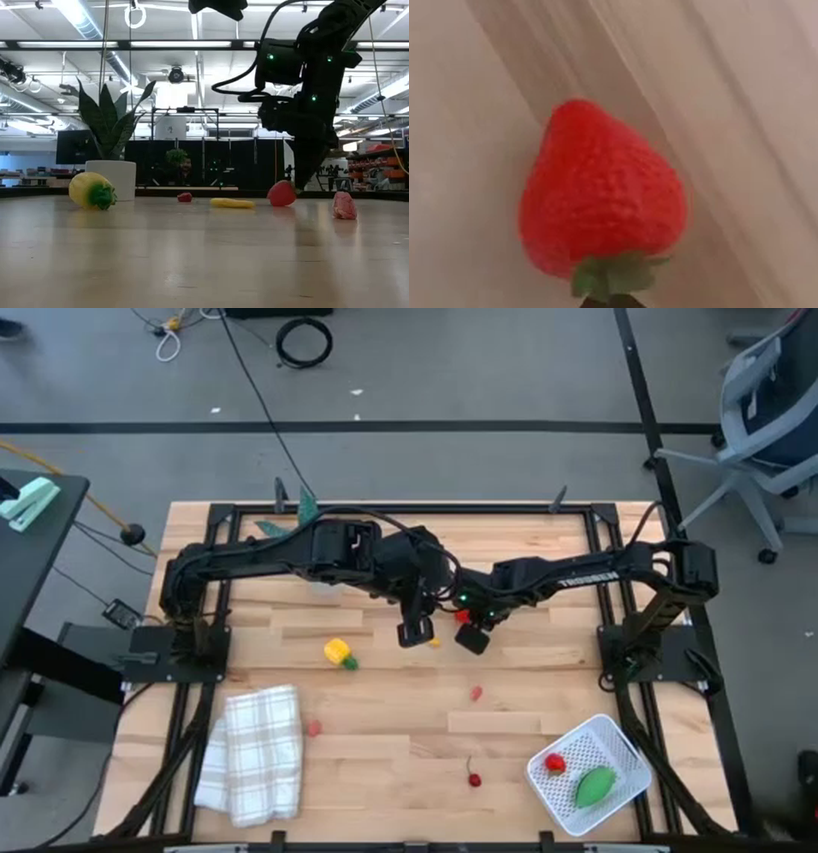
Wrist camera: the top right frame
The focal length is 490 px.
Input: Can you tell how far the red strawberry at <600, 199> is from the camera? Spell it out.
Output: Eleven centimetres.
Input: How wide do my fingers need to spread to hold the red strawberry at <600, 199>? Spell it out.
Output: Four centimetres.
